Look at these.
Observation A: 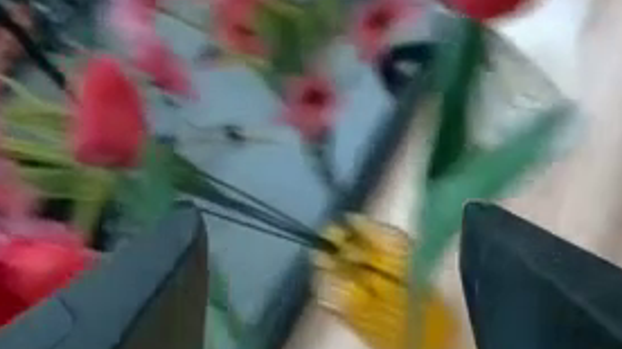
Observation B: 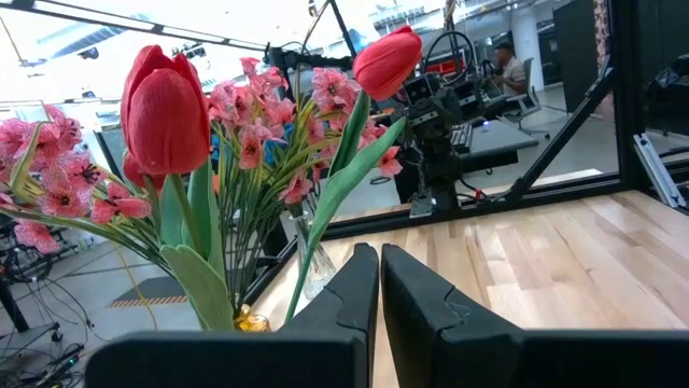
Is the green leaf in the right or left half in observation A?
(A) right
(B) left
(A)

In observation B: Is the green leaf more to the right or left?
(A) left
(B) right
(A)

